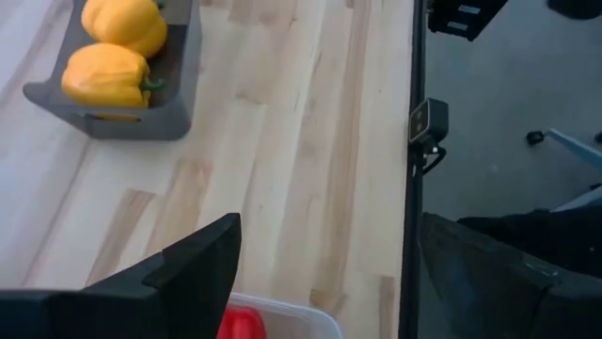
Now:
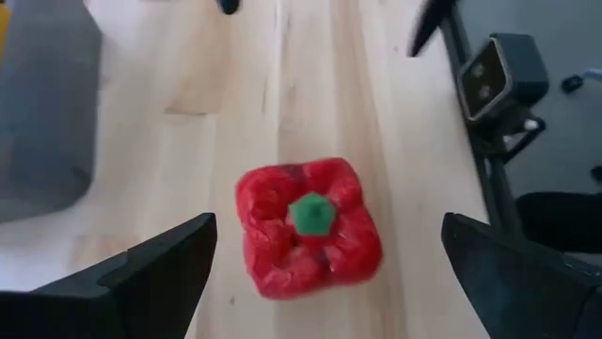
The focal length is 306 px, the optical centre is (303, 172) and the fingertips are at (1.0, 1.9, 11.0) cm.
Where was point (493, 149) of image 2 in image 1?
[418, 160]
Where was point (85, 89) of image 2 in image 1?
[191, 73]
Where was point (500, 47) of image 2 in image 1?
[429, 106]
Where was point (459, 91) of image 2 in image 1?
[409, 124]
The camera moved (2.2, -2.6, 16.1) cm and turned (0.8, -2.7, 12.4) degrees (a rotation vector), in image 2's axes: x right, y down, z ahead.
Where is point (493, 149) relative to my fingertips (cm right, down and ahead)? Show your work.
Match in image 1: (418, 160)
Lens distortion: small
Without the rotation = (418, 160) rotated by (-0.8, 2.7, -12.4) degrees = (430, 138)
Disparity in x = 430 - 493 = -63 px
Pixels from centre = 430 - 303 = 127 px
Depth = (focal length * move right - pixels from centre * move ahead) / disparity = (306 * 2.2 - 127 * 16.1) / (-63) = (673.2 - 2044.7) / (-63) = -1371.5 / (-63) = 21.8 cm
Right of the camera = (x - centre x) * depth / focal length = (493 - 303) * 21.8 / 306 = 13.5 cm
Down from the camera = (y - centre y) * depth / focal length = (149 - 172) * 21.8 / 306 = -1.6 cm
Offset = (right, down, depth) - fingertips = (13.5, -1.6, 21.8) - (1.0, 1.9, 11.0) = (12.5, -3.5, 10.8) cm
Would closing now pinch that exact spot? no
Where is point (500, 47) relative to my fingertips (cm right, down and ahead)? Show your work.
Match in image 1: (429, 106)
Lens distortion: small
Without the rotation = (429, 106) rotated by (-0.8, 2.7, -12.4) degrees = (429, 82)
Disparity in x = 429 - 500 = -71 px
Pixels from centre = 429 - 303 = 126 px
Depth = (focal length * move right - pixels from centre * move ahead) / disparity = (306 * 2.2 - 126 * 16.1) / (-71) = (673.2 - 2028.6) / (-71) = -1355.4 / (-71) = 19.1 cm
Right of the camera ~ 12.5 cm
Down from the camera ~ -8.0 cm
Offset = (right, down, depth) - fingertips = (12.5, -8.0, 19.1) - (1.0, 1.9, 11.0) = (11.5, -9.9, 8.1) cm
Would closing now pinch that exact spot? no
